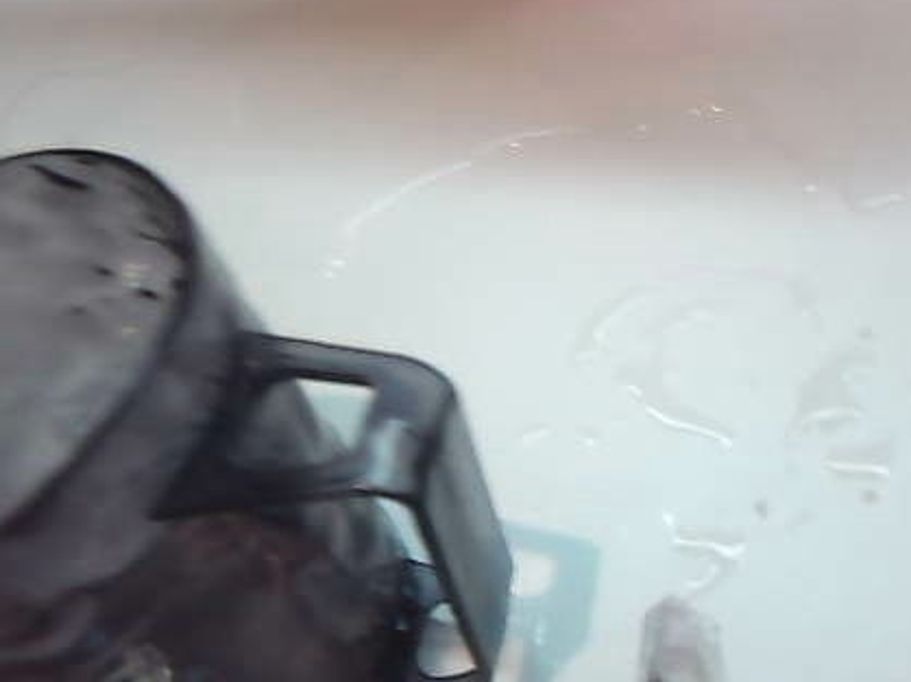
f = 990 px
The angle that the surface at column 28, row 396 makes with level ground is 44°.
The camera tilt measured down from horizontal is 47°.
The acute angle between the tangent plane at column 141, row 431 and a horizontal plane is 80°.
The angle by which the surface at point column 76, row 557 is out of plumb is 2°.
